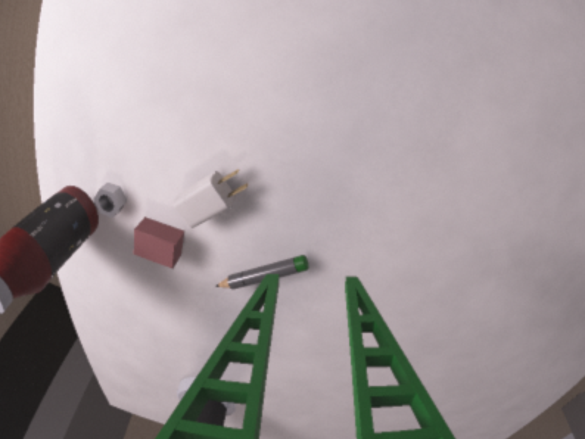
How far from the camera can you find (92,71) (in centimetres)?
20.2

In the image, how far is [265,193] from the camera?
0.245 meters

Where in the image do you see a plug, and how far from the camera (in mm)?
(207, 199), 227 mm

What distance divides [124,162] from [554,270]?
0.446 m

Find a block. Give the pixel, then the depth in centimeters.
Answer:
(158, 242), 24.9 centimeters

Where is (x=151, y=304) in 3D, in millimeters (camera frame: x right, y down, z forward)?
(-160, 94, 322)

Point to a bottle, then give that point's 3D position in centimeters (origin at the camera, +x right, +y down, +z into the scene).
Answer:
(39, 246), at (-19.9, 2.0, 19.1)

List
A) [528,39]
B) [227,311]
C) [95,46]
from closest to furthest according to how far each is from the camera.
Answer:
[528,39]
[95,46]
[227,311]

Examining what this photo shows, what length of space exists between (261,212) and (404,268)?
137mm

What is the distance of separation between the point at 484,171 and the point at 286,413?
0.431m

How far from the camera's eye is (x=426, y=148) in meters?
0.216

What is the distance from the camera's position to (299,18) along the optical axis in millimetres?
179

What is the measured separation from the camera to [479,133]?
0.671 feet

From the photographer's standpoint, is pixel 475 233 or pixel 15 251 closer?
pixel 15 251

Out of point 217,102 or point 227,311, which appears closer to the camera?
point 217,102

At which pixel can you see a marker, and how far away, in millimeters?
(260,271), 270 millimeters

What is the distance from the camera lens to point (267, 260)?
27.7 cm

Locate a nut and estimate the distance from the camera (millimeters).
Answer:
[105, 201], 255 millimeters

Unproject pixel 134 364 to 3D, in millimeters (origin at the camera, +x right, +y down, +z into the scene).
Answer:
(-238, 213, 397)

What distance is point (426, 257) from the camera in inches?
10.38

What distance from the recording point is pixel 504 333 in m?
0.314

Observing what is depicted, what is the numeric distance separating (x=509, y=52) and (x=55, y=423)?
1.382 metres
